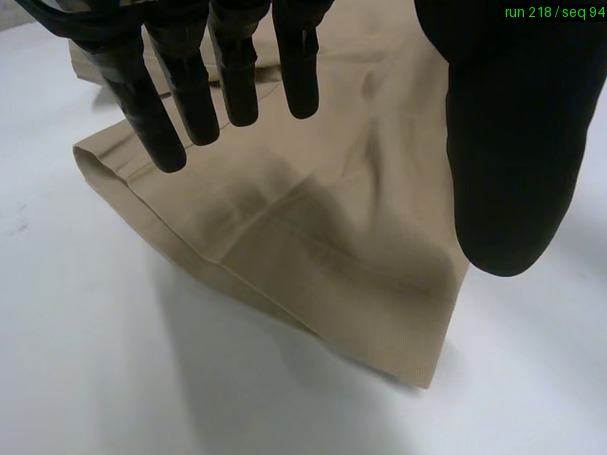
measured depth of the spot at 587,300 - 8 in
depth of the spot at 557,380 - 7 in
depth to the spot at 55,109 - 15 in
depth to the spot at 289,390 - 7 in
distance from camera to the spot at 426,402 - 7 in
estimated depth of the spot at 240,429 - 7 in
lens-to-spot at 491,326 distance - 8 in
